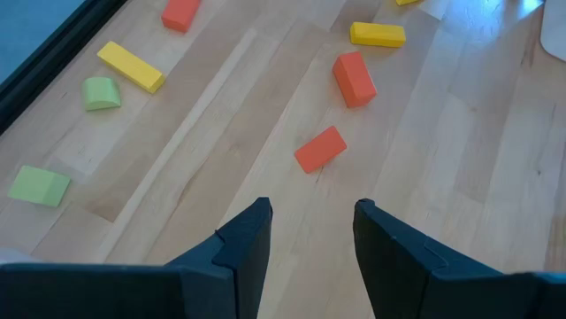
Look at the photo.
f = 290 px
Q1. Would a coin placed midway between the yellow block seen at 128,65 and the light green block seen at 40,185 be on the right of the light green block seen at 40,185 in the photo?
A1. yes

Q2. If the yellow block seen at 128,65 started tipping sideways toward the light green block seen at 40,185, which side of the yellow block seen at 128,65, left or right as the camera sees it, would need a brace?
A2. left

